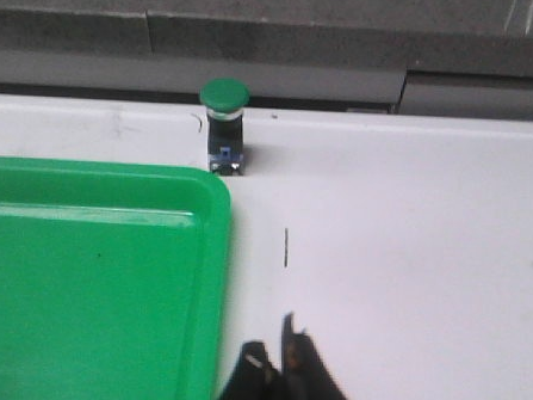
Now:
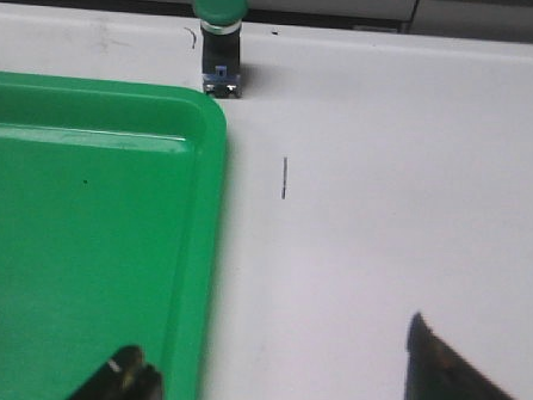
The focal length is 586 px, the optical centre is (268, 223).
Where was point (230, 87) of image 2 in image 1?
[234, 166]
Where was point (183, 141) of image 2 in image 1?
[190, 215]
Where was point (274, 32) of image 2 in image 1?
[274, 116]
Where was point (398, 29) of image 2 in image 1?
[388, 110]
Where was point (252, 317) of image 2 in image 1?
hidden
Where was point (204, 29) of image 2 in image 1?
[210, 116]
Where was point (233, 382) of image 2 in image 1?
out of view
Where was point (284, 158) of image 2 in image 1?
[285, 229]
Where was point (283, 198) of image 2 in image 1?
[285, 266]
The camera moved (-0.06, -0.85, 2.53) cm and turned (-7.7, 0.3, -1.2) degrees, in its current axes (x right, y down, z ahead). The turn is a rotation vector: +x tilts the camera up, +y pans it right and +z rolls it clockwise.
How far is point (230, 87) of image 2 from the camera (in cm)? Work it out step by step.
Same point in image 1: (234, 166)
Lens distortion: small
With the camera's turn undone = (234, 166) rotated by (7.7, -0.3, 1.2) degrees = (232, 84)
Disparity in y = 84 - 87 = -3 px, too small to triangulate
Depth by eye ≈ 45.0 cm
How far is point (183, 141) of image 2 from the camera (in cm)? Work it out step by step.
Same point in image 1: (190, 215)
Lens distortion: small
With the camera's turn undone = (190, 215) rotated by (7.7, -0.3, 1.2) degrees = (187, 134)
Disparity in y = 134 - 141 = -7 px, too small to triangulate
Depth by eye ≈ 42.7 cm
